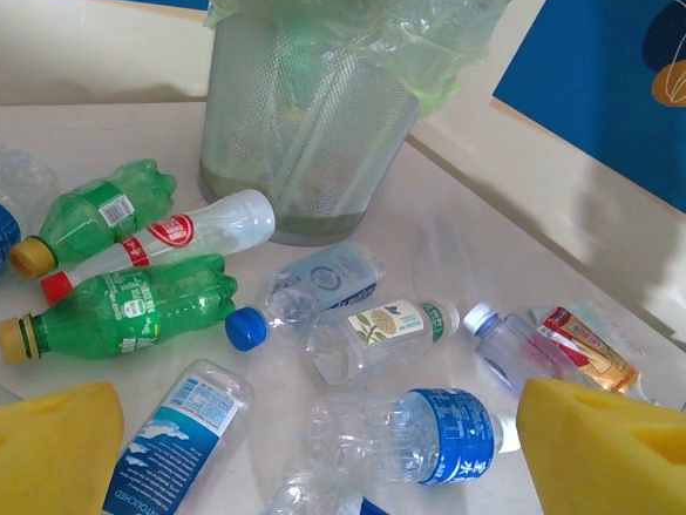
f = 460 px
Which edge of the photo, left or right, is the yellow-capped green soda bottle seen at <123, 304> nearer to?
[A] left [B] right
A
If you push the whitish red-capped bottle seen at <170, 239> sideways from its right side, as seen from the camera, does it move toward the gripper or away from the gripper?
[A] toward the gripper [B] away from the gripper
B
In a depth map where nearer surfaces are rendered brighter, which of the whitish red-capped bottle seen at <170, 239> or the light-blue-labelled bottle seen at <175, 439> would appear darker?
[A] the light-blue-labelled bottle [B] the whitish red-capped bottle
B
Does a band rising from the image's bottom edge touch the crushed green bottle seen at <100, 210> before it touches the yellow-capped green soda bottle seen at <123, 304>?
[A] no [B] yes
A
